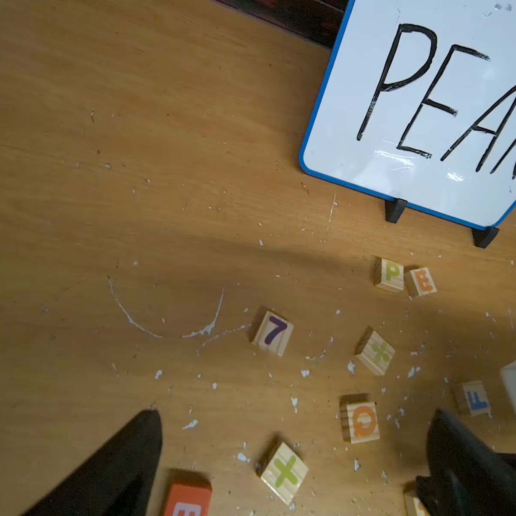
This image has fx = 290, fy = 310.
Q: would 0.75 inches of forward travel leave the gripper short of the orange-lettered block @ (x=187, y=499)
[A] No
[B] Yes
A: [B] Yes
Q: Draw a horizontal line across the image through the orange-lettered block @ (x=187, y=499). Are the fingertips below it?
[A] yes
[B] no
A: [B] no
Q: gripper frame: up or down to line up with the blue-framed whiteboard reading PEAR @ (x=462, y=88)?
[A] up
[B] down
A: [A] up
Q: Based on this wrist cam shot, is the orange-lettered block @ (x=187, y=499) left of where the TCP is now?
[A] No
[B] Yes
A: [B] Yes
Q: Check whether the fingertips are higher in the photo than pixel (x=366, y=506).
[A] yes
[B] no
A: [A] yes
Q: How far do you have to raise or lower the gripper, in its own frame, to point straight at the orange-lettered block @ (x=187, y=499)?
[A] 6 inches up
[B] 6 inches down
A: [B] 6 inches down
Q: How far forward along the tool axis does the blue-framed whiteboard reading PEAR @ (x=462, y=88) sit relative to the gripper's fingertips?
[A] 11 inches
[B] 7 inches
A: [A] 11 inches
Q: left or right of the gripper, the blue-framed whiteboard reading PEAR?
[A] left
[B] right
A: [B] right
